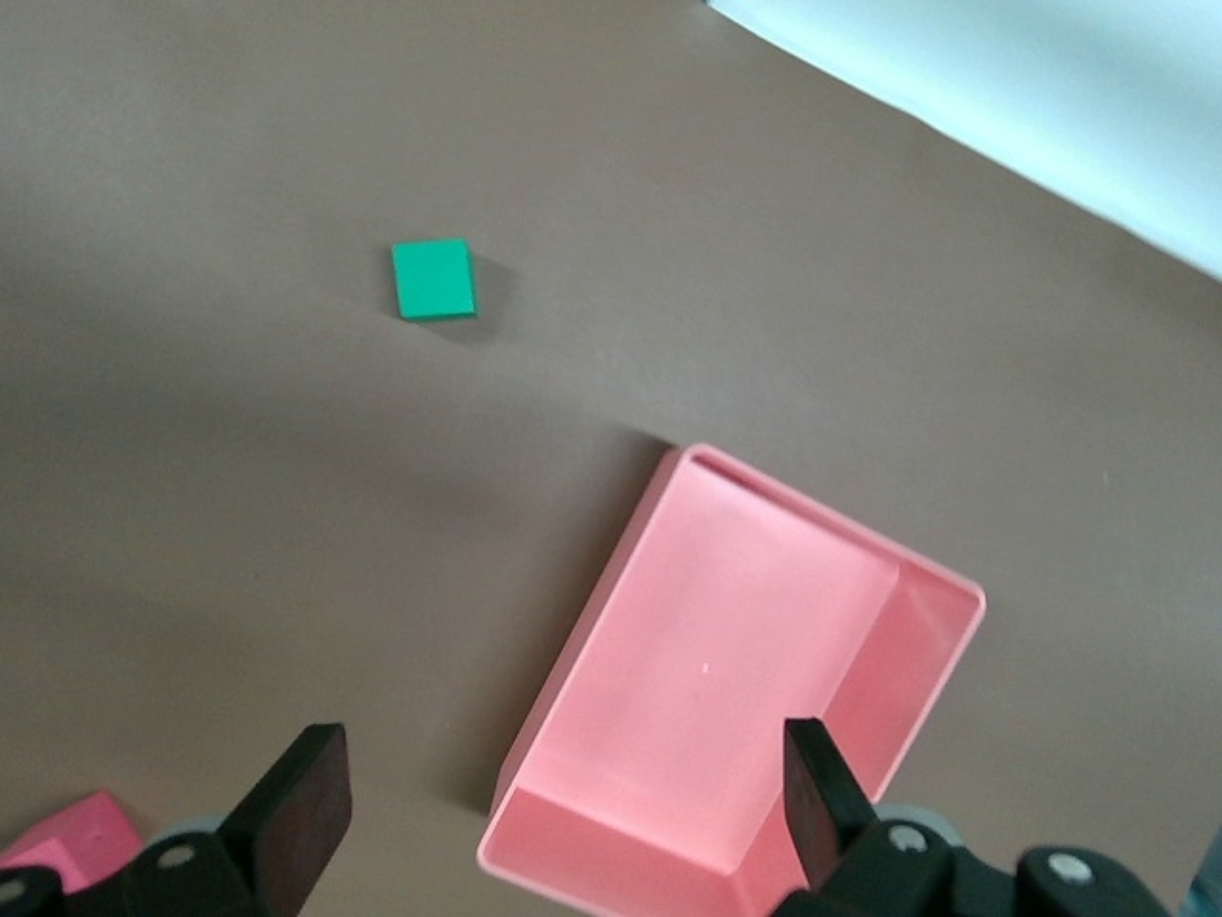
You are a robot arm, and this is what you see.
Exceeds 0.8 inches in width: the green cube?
Yes
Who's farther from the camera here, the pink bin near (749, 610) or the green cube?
pink bin
